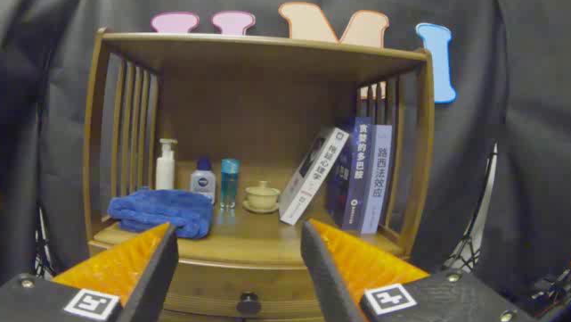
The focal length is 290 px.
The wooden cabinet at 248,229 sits 57.1 cm from the camera.
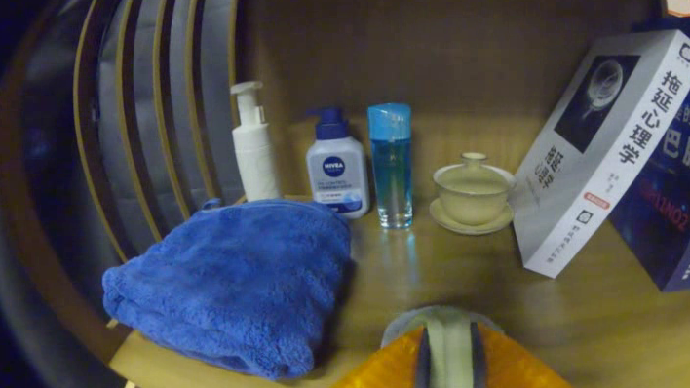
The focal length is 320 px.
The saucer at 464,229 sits 27.5 cm from the camera.
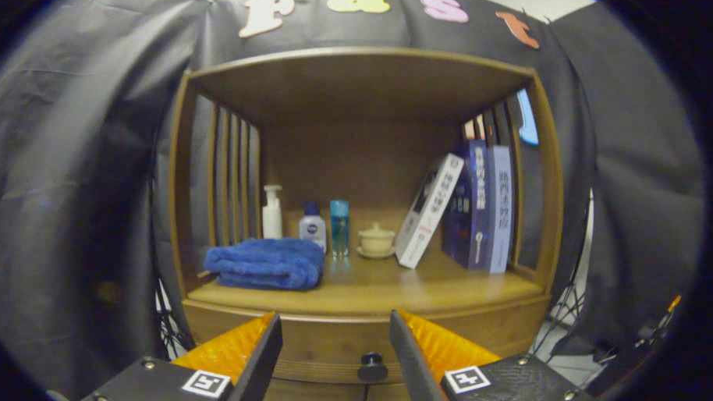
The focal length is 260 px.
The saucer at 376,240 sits 52.0 cm from the camera.
